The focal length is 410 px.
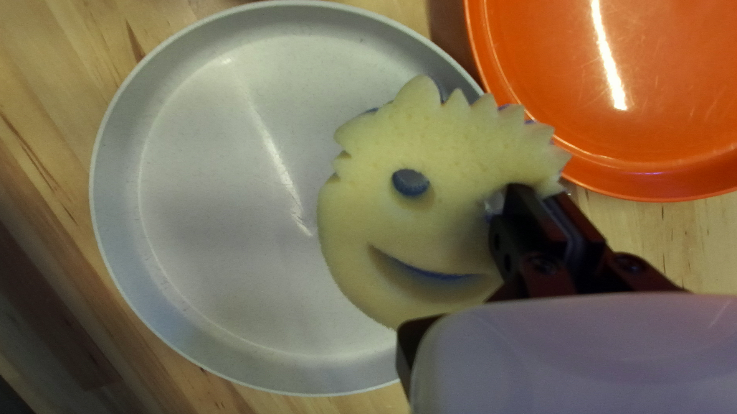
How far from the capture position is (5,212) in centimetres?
25.9

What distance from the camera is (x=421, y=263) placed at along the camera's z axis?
0.16 metres

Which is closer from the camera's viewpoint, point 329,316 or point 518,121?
point 518,121

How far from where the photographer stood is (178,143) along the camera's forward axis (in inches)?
9.50

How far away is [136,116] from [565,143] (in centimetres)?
24.8

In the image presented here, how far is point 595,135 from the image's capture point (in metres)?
0.24

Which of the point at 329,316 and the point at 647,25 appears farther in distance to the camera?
the point at 329,316

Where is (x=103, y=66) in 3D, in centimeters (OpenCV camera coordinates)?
(-14.8, -8.4, 22.8)

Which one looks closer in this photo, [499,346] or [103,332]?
[499,346]

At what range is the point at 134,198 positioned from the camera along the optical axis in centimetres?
25.1

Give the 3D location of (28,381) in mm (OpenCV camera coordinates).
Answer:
(-259, 127, 311)

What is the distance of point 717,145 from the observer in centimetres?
24.4

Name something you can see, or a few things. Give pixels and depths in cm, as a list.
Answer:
- pale yellow smiling-face sponge [445,222]: 15.2 cm
- off-white plate [222,200]: 25.5 cm

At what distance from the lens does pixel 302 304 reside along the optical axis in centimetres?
28.4

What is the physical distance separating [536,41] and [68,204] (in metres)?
0.30

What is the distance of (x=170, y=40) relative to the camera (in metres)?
0.20

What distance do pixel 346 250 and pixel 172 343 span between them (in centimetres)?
17.5

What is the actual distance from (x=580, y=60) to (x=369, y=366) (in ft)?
0.78
